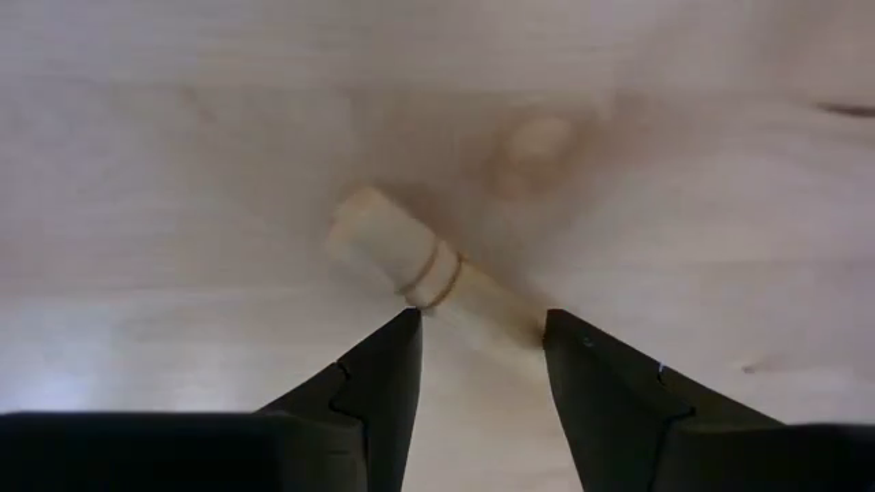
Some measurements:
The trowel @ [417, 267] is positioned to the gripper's left.
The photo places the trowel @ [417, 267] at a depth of 4.3 inches.
